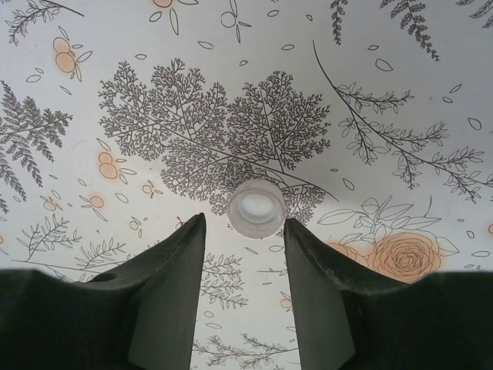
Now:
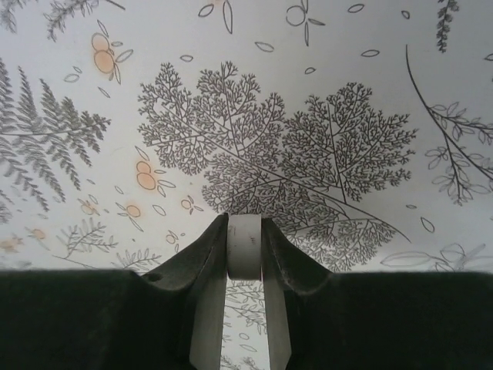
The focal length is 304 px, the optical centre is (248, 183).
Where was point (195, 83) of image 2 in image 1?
[149, 78]
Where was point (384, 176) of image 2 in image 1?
[310, 146]
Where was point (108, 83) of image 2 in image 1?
[69, 82]
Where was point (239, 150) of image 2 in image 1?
[191, 134]
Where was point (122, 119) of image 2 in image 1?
[84, 113]
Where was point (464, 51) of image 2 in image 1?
[353, 43]
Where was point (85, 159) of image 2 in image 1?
[48, 155]
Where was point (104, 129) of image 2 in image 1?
[66, 125]
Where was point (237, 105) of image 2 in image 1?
[187, 95]
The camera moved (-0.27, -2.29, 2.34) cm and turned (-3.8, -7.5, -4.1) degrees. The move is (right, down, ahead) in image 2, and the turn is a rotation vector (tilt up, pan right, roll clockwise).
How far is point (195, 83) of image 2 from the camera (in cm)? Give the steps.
Match in image 1: (149, 78)
Lens distortion: small
Without the rotation = (149, 78) rotated by (3.8, 7.5, 4.1) degrees = (198, 53)
Parallax in y = 53 − 83 = -30 px
Pixels from centre = 53 − 183 = -130 px
Depth = (focal length × move down − pixels from centre × move ahead) ÷ parallax = (304 × (-2.29) − (-130) × 2.34) ÷ (-30) = (-696.16 − (-304.2)) ÷ (-30) = -391.96 ÷ (-30) = 13.1 cm
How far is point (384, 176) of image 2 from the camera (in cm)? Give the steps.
Match in image 1: (310, 146)
Lens distortion: small
Without the rotation = (310, 146) rotated by (3.8, 7.5, 4.1) degrees = (357, 130)
Parallax in y = 130 − 176 = -46 px
Pixels from centre = 130 − 183 = -53 px
Depth = (focal length × move down − pixels from centre × move ahead) ÷ parallax = (304 × (-2.29) − (-53) × 2.34) ÷ (-46) = (-696.16 − (-124.02)) ÷ (-46) = -572.14 ÷ (-46) = 12.4 cm
